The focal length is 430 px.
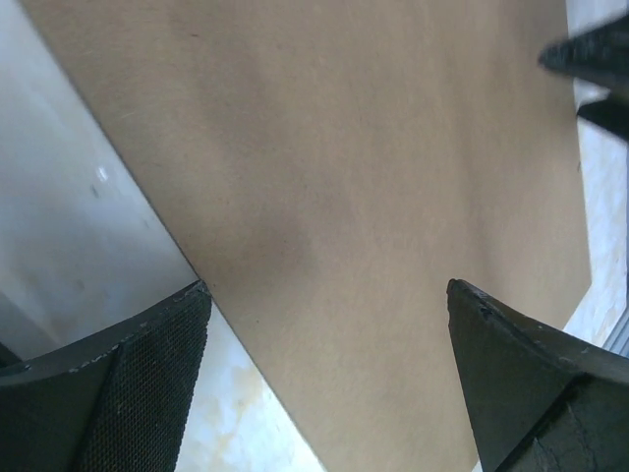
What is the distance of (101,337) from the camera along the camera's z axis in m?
0.096

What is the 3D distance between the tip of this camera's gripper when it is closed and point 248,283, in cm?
3.4

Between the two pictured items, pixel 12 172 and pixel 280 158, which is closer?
pixel 12 172

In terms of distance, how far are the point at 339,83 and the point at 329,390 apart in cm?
14.0

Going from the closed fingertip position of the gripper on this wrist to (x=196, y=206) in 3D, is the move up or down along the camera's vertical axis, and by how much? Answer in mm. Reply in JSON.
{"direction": "up", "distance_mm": 30}

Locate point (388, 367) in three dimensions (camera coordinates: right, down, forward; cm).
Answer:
(4.0, 7.0, 22.7)

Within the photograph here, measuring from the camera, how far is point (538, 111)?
0.283 m

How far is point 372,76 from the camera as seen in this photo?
0.187m

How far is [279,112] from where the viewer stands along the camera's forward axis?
0.529ft

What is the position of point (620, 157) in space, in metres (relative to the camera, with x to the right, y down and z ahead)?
(0.295, -0.075, 0.397)

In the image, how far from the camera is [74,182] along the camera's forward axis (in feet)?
0.406

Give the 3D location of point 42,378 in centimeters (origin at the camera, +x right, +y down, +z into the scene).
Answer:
(-4.3, 2.3, 6.8)

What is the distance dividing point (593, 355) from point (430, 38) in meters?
0.174

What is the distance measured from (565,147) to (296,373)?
0.894ft

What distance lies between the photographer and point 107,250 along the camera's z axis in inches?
5.20

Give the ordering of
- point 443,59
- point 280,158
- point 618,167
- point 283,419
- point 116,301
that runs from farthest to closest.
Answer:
point 618,167 > point 443,59 > point 283,419 > point 280,158 > point 116,301

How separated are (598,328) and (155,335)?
0.478m

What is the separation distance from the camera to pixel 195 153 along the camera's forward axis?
144 millimetres

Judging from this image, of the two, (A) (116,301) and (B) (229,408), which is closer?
(A) (116,301)

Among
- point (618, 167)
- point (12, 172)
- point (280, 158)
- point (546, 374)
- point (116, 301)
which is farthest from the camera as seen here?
point (618, 167)

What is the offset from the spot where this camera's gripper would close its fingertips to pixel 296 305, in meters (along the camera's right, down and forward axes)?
(-0.012, 0.010, 0.032)

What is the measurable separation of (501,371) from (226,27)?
5.28 inches

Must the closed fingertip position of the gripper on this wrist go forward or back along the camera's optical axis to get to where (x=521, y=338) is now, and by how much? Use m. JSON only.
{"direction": "back", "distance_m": 0.059}

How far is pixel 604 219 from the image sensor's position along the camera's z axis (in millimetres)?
398

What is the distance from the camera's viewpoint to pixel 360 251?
0.199 m

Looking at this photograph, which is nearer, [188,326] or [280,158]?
[188,326]

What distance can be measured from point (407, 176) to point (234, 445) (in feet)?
0.475
